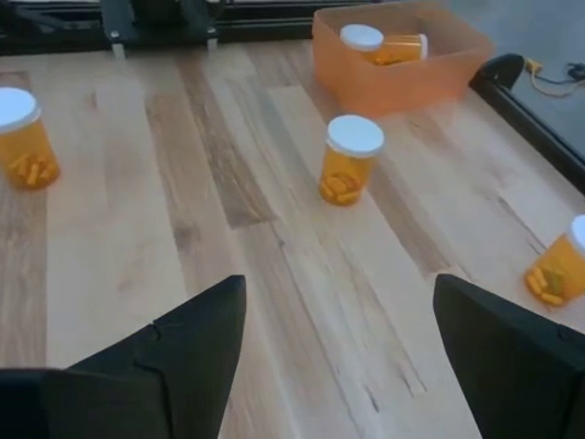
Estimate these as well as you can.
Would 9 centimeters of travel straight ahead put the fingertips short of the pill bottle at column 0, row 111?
yep
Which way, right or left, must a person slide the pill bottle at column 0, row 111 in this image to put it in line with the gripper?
right
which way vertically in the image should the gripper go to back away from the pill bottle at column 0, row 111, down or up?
down
